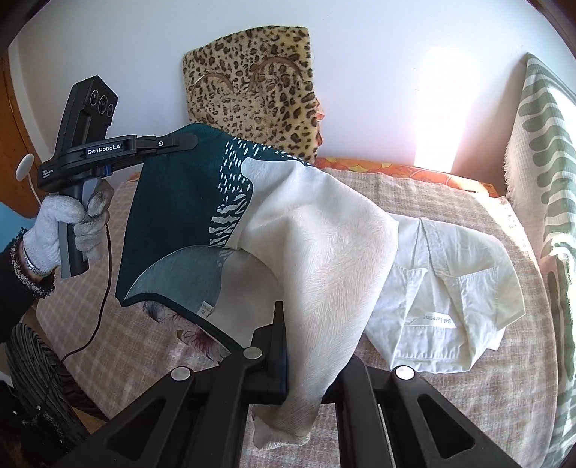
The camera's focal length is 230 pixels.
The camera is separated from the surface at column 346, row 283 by 94 mm.
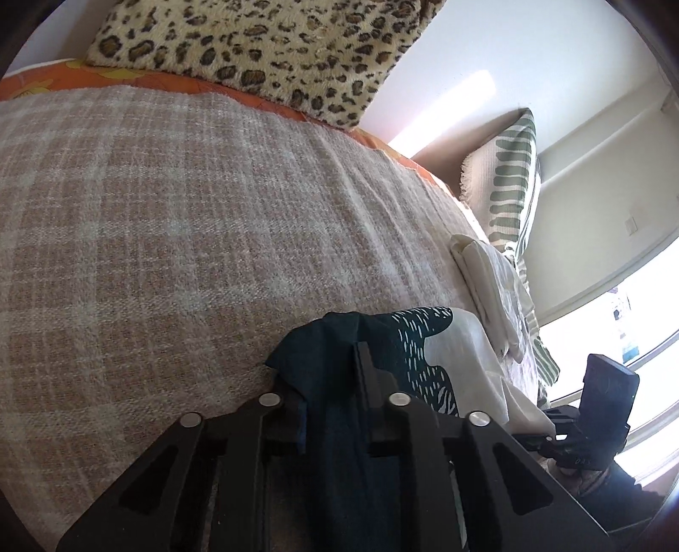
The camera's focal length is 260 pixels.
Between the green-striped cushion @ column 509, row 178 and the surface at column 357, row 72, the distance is 641 mm.
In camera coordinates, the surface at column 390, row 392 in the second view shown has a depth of 84 mm.
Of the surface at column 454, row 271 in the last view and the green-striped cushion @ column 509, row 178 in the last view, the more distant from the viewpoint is the green-striped cushion @ column 509, row 178 in the last view.
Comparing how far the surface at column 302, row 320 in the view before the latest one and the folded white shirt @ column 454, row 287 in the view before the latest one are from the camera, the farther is the folded white shirt @ column 454, row 287 in the view before the latest one.
